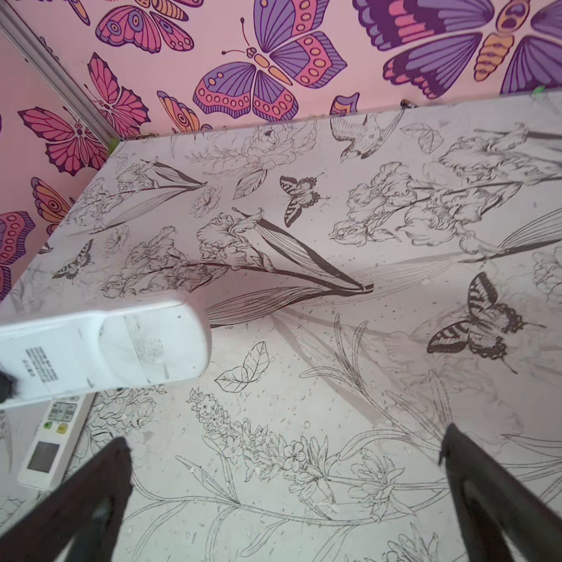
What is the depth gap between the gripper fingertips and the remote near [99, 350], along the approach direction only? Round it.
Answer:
Estimated 0.09 metres.
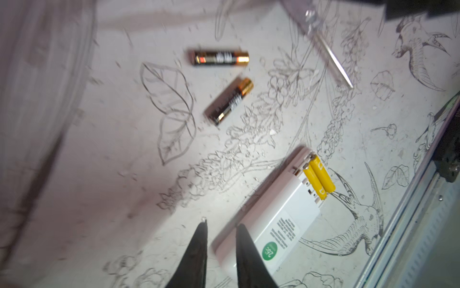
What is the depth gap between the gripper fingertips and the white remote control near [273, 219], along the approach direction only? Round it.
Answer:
Estimated 0.03 metres.
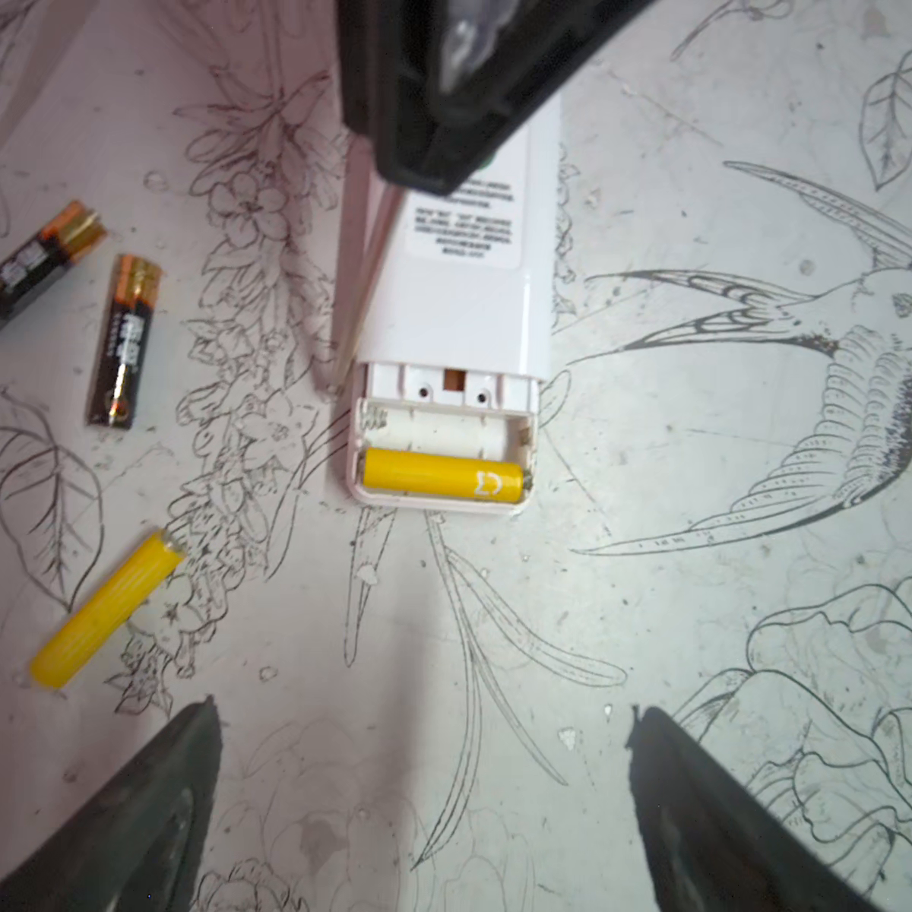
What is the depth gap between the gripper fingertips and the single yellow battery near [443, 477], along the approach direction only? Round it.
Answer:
Estimated 0.06 metres.
